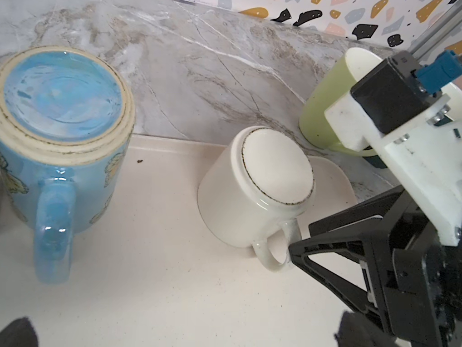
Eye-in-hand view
tcp to the white mug at pixel column 257, row 184 along the approach axis, how far
A) 90 mm
B) 140 mm
Answer: B) 140 mm
How far to the left or right of where the gripper is pointing is the green mug at pixel column 360, row 61?
A) right by 204 mm
B) left by 204 mm
Answer: A) right by 204 mm
how far do the fingers have to go forward to get to the green mug at pixel column 360, row 61
A) 72 mm
B) 653 mm
C) 313 mm
D) 150 mm
Answer: C) 313 mm
For this frame, decide whether the end effector is aligned with the handle at pixel column 54, row 220 to within 50 mm.
A) Yes
B) No
Answer: B) No
How far in the gripper's pointing direction does the handle at pixel column 54, row 220 lie beyond the fingertips?
A) 203 mm
B) 118 mm
C) 68 mm
D) 349 mm
Answer: C) 68 mm
Left or right of the claw is the white mug at pixel column 257, row 184?
A) right
B) left
Answer: A) right
